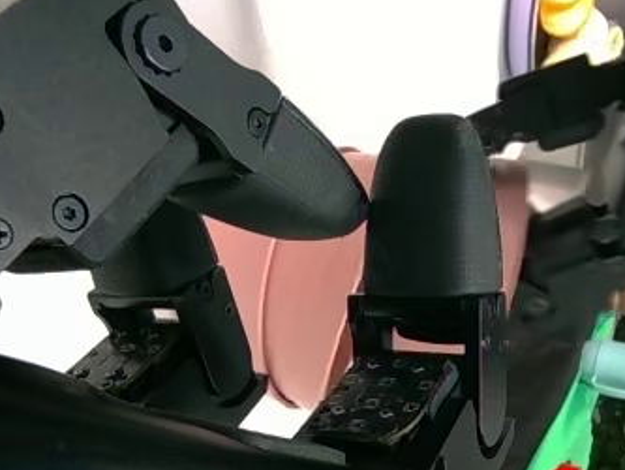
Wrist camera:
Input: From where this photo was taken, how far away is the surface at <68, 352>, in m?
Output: 0.292m
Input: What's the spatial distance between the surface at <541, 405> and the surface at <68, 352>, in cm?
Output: 75.0cm
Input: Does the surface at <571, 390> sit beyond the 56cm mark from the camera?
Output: yep
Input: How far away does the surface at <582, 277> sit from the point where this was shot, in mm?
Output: 292mm
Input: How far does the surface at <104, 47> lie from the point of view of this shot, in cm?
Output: 8.9cm
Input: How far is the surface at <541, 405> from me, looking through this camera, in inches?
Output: 35.9in
